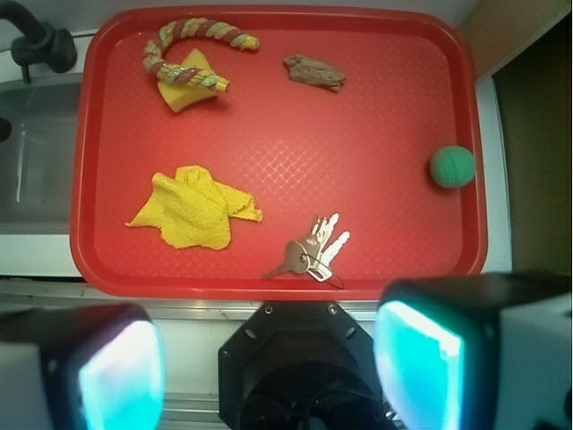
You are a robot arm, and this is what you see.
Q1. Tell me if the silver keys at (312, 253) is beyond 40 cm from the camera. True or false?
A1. False

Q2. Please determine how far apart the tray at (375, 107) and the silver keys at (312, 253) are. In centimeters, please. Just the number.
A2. 16.2

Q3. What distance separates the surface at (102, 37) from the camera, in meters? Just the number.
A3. 0.289

